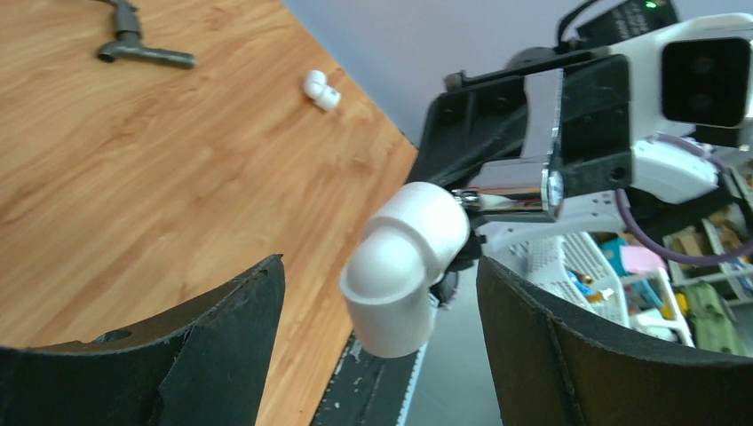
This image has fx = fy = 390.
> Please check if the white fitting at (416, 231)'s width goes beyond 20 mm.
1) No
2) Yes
2) Yes
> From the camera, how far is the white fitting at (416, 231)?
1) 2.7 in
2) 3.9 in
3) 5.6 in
3) 5.6 in
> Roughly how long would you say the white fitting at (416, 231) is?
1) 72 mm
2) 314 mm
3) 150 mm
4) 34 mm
1) 72 mm
